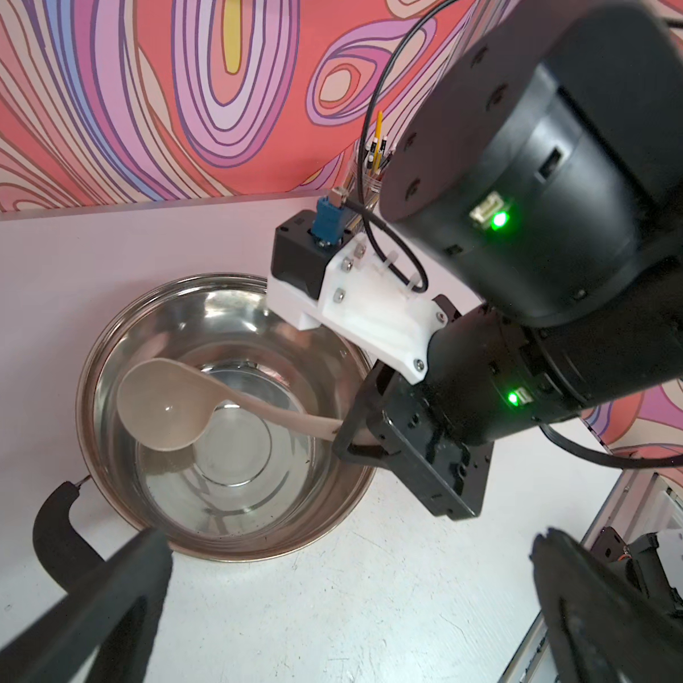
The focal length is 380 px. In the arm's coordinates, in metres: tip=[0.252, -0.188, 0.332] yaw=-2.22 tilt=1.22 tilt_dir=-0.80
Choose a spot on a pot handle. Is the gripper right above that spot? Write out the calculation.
Pot handle: at (59, 532)
Where the gripper would land: (206, 653)
Error right in the picture ~ -0.111 m
Error up in the picture ~ 0.045 m
Picture right, in the arm's axes = (cos(yaw), sin(yaw)) = (cos(-2.22), sin(-2.22)) = (-0.605, -0.797)
Picture up, in the arm's axes = (-sin(yaw), cos(yaw)) = (0.797, -0.605)
Move = error right * picture right + error up * picture up = -0.111 * (-0.605, -0.797) + 0.045 * (0.797, -0.605) = (0.103, 0.061) m
Goal = tip + move = (0.252, -0.188) + (0.103, 0.061) = (0.355, -0.127) m
Length of the move = sqrt(0.103**2 + 0.061**2) = 0.120 m
Lined up (within 0.02 m)? 0.120 >= 0.02, so no
